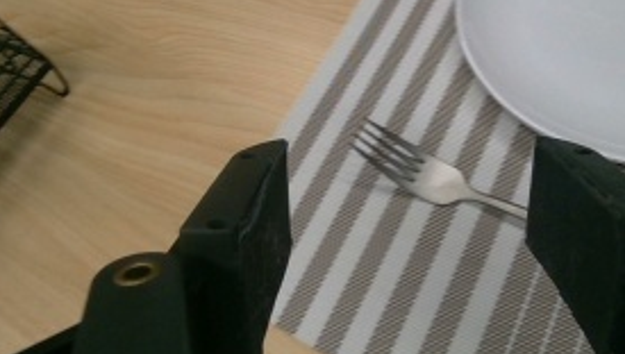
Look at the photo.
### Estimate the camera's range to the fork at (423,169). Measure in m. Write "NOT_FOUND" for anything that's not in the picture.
0.258m

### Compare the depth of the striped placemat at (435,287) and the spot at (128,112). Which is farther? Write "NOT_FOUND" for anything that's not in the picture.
The spot at (128,112)

